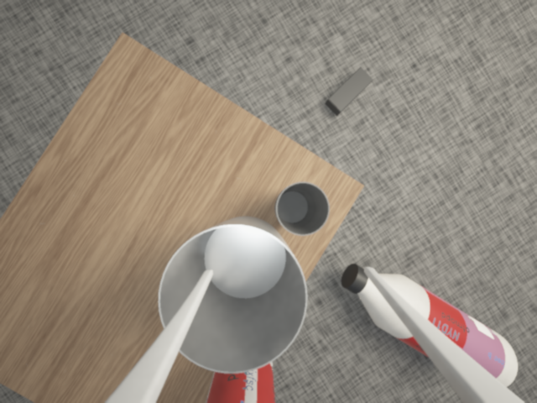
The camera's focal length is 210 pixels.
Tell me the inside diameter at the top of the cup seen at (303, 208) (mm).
47 mm.
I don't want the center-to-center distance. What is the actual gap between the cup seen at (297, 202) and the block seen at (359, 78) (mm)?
109 mm.
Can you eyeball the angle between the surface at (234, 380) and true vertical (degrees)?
0°.
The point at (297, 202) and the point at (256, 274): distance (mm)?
103 mm.
